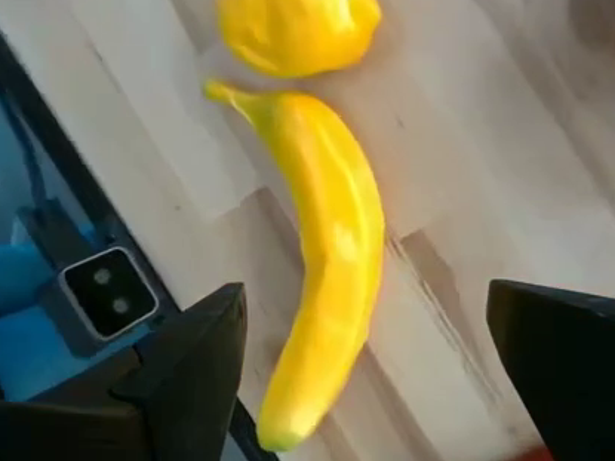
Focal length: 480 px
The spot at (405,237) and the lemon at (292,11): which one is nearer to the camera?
the lemon at (292,11)
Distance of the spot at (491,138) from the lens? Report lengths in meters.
0.193 meters
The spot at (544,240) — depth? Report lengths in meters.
0.197 meters
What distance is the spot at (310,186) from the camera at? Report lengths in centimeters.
19.2 centimeters
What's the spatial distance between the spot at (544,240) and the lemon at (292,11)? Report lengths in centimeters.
13.5 centimeters
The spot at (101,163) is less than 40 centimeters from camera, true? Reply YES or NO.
YES
